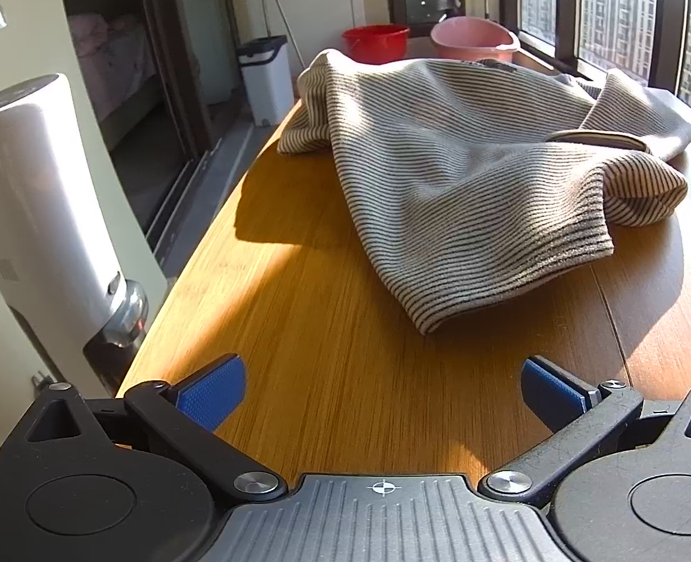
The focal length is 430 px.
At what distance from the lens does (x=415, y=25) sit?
6.802 ft

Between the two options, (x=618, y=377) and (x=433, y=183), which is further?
(x=433, y=183)

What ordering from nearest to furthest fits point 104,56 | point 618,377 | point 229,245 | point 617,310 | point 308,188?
point 618,377 → point 617,310 → point 229,245 → point 308,188 → point 104,56

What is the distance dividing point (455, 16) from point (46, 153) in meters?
2.188

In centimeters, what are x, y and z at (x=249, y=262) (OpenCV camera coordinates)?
(-5.9, -1.1, 26.0)

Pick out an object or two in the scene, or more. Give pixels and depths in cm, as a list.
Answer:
- garment (473, 179): 23.5 cm
- doorway (111, 46): 162.9 cm
- table (335, 380): 19.5 cm

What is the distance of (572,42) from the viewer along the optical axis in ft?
4.778

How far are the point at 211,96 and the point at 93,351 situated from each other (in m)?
1.963

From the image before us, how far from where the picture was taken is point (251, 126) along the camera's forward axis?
6.146ft

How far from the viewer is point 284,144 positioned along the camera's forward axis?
35.8cm

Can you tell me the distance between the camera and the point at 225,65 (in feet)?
6.610

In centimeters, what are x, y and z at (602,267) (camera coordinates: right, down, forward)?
(15.4, -0.7, 22.6)

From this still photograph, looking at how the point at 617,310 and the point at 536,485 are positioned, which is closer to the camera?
the point at 536,485

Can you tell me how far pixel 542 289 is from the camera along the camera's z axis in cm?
22.0

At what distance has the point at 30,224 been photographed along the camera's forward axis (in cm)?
27.5

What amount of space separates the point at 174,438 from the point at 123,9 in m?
2.332

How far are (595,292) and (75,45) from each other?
6.640 feet

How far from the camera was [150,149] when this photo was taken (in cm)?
177.4
